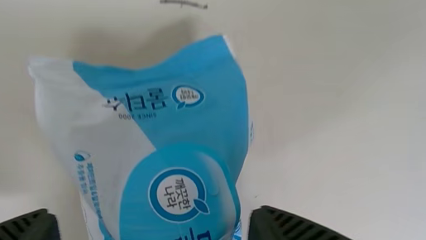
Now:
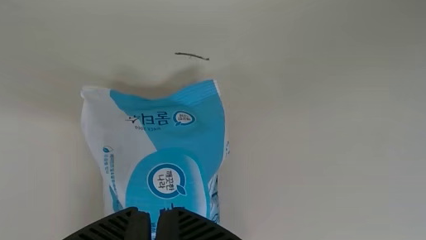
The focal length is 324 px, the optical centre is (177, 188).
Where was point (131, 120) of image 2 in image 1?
[112, 105]
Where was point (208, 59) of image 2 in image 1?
[206, 6]
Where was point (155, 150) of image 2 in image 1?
[153, 149]
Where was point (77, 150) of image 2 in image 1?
[37, 153]
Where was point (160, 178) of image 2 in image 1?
[167, 192]
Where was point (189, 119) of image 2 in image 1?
[196, 97]
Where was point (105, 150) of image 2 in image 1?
[78, 157]
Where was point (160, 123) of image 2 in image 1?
[155, 107]
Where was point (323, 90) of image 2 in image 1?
[358, 39]
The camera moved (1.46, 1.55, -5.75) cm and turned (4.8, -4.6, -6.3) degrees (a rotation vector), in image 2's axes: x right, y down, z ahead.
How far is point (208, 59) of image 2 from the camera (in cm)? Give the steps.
Match in image 1: (206, 6)
Lens distortion: small
Without the rotation = (206, 6) rotated by (-4.8, 4.6, 6.3) degrees = (249, 44)
Parallax in x = 249 - 208 = 41 px
Pixels from centre = 249 - 177 = 72 px
Depth = (focal length * move right - pixels from centre * move ahead) / parallax = (324 * 1.46 - 72 * (-5.75)) / 41 = (473.04 - (-414)) / 41 = 887.04 / 41 = 21.6 cm
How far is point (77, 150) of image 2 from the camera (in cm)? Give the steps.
Match in image 1: (37, 153)
Lens distortion: small
Without the rotation = (37, 153) rotated by (-4.8, 4.6, 6.3) degrees = (71, 168)
Parallax in y = 168 - 150 = 18 px
Pixels from centre = 168 - 188 = -20 px
Depth = (focal length * move down - pixels from centre * move ahead) / parallax = (324 * 1.55 - (-20) * (-5.75)) / 18 = (502.2 - 115) / 18 = 387.2 / 18 = 21.5 cm
